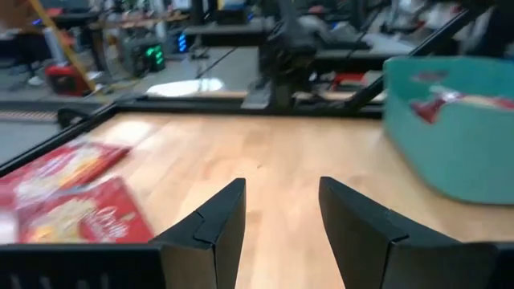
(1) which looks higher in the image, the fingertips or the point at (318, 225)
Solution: The fingertips
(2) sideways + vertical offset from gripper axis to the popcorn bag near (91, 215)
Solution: 18.5 centimetres to the left / 10.3 centimetres down
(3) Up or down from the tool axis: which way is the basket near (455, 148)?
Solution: Down
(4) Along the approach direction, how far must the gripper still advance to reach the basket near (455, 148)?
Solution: Approximately 15.7 centimetres
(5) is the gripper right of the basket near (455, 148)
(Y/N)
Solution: N
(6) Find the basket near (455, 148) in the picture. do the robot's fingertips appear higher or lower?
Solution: Lower
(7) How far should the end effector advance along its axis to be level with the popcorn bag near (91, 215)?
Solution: Approximately 13.1 centimetres
